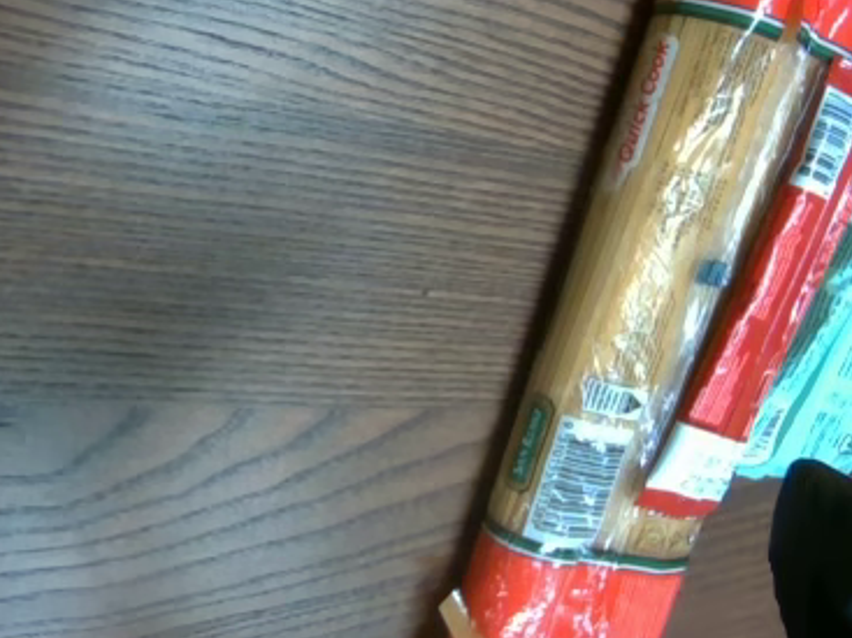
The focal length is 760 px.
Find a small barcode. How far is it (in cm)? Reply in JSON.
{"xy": [832, 138], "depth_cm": 23.5}
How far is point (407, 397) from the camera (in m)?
0.249
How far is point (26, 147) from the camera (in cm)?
19.1
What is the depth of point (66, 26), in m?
0.188
